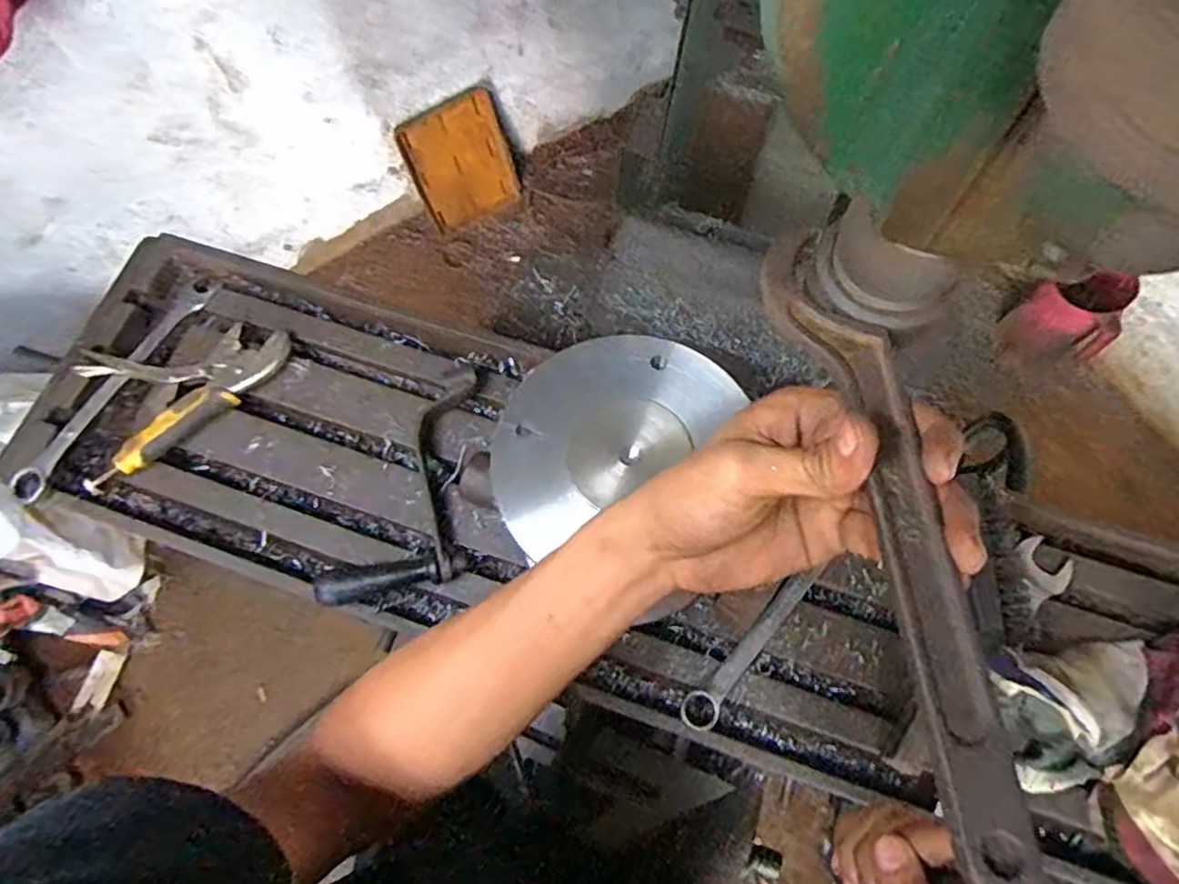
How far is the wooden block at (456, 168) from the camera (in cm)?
170.0
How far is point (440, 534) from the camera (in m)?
0.564
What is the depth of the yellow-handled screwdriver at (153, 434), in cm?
58.5
